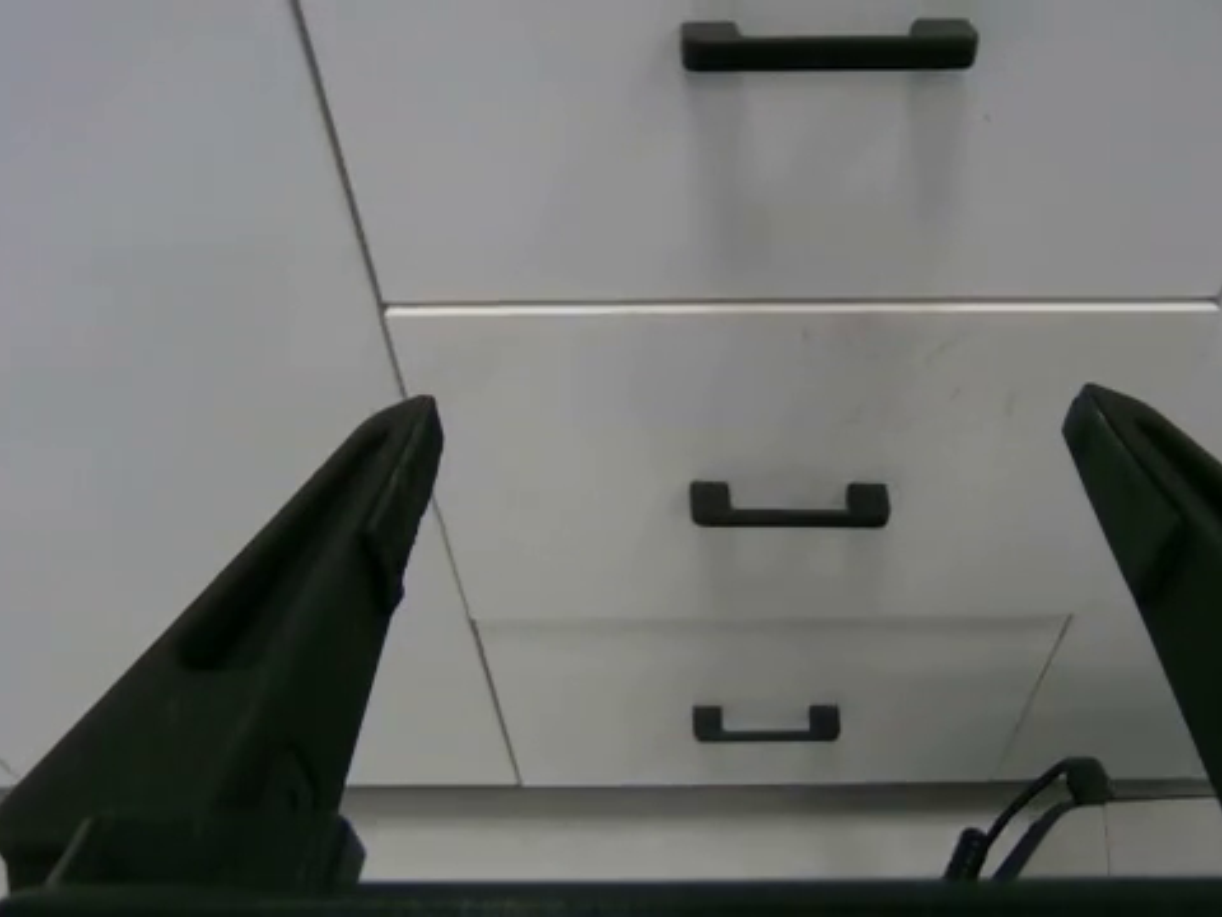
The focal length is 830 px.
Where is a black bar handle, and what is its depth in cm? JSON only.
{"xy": [938, 47], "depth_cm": 28.7}
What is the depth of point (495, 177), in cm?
32.6
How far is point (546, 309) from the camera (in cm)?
36.5
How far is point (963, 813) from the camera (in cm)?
70.8
